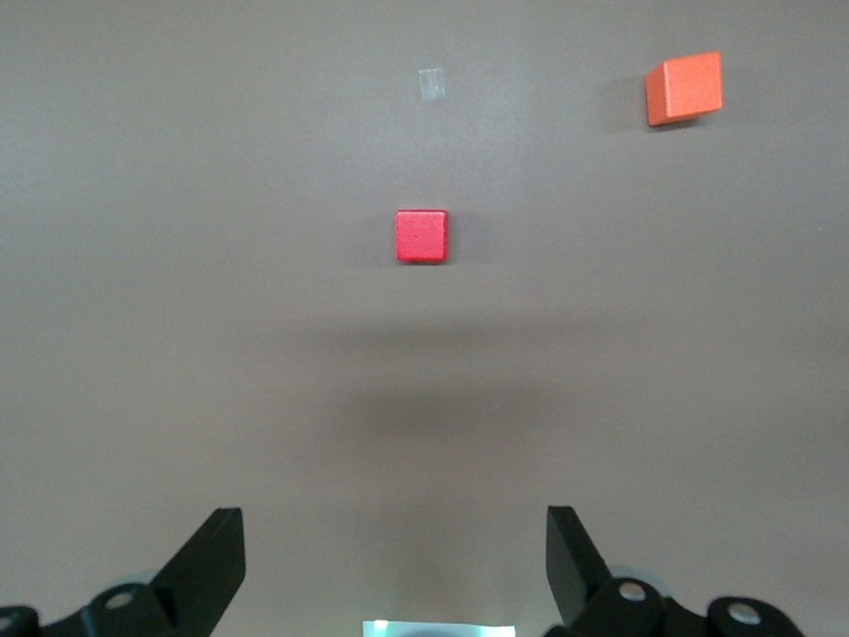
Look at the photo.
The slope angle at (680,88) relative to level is 8°.
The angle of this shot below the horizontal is 77°.
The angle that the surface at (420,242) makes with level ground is 1°.
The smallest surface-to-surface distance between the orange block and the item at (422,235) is 21.2 cm.
